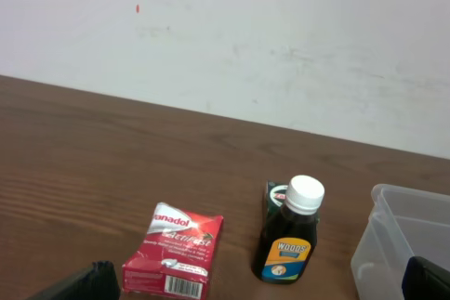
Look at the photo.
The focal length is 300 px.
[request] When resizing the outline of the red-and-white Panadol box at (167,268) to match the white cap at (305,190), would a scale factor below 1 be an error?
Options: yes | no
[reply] no
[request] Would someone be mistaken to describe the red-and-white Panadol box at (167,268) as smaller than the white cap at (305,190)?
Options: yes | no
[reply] yes
